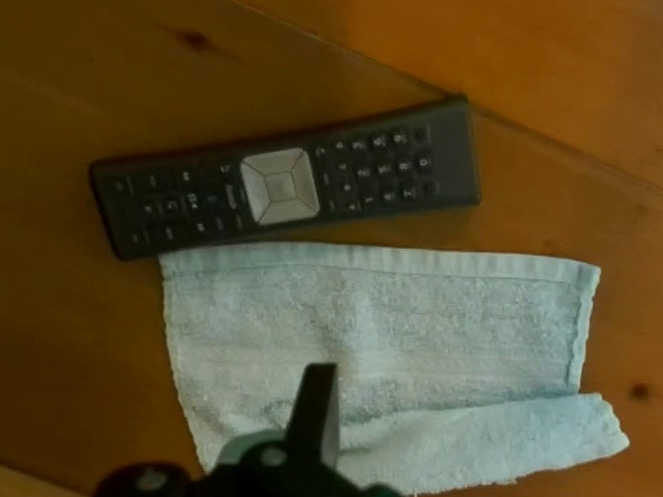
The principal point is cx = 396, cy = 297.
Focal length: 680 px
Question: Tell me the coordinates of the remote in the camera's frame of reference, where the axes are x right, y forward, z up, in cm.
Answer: (-1.1, 32.5, 6.1)

